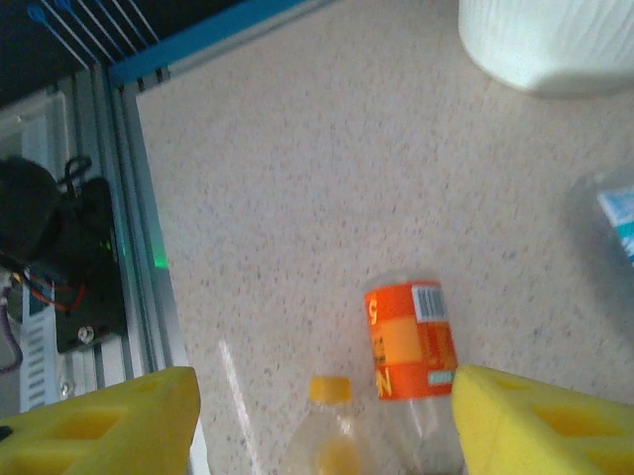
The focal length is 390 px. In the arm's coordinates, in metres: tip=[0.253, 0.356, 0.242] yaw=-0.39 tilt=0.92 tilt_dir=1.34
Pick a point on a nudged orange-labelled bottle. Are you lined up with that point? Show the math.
Nudged orange-labelled bottle: pixel (408, 341)
Going straight down, the gripper lands at: (382, 412)
Gap right in the picture ≈ 0.024 m
Gap up in the picture ≈ 0.041 m
Picture right, in the arm's axes = (cos(yaw), sin(yaw)) = (cos(-0.39), sin(-0.39)) = (0.925, -0.380)
Picture up, in the arm's axes = (-sin(yaw), cos(yaw)) = (0.380, 0.925)
Move = gap right × picture right + gap up × picture up = 0.024 × (0.925, -0.380) + 0.041 × (0.380, 0.925) = (0.038, 0.029) m
Target = tip + move = (0.253, 0.356) + (0.038, 0.029) = (0.291, 0.385) m
Length of the move = √(0.038² + 0.029²) = 0.048 m
Lined up (within 0.02 m)? 0.048 ≥ 0.02, so no
